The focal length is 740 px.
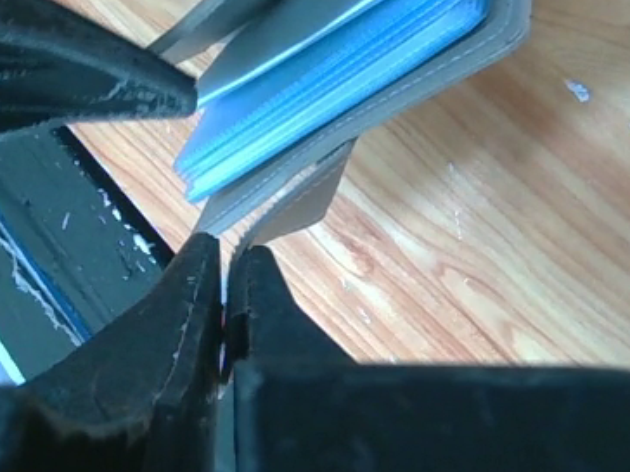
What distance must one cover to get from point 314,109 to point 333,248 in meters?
0.09

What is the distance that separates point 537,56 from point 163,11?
0.465 ft

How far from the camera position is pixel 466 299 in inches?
8.50

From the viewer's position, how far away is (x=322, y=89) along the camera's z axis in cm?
15.8

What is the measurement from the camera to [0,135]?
167 mm

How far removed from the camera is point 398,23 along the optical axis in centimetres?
14.7

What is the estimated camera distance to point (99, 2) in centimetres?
28.8

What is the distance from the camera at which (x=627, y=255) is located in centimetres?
18.7

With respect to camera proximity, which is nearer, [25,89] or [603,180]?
[25,89]

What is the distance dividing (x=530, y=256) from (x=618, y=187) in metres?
0.03

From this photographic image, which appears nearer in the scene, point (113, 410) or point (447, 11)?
point (113, 410)

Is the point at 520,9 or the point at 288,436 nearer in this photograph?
the point at 288,436

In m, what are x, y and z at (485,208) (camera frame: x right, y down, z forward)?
(0.046, -0.008, 0.207)

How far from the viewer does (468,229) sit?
0.694ft

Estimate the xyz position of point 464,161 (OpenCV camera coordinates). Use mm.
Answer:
(41, -21, 208)

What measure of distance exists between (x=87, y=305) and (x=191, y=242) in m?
0.21

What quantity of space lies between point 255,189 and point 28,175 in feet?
0.67

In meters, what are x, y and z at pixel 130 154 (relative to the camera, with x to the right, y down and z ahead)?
(-0.074, -0.033, 0.292)

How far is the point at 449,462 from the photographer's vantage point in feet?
0.11

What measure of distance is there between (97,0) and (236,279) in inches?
8.35

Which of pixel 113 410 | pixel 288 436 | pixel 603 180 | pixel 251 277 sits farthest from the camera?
pixel 603 180

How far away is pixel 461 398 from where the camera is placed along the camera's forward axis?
1.37 inches

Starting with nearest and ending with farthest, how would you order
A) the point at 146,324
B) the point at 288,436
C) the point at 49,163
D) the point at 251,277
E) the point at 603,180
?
the point at 288,436, the point at 146,324, the point at 251,277, the point at 603,180, the point at 49,163
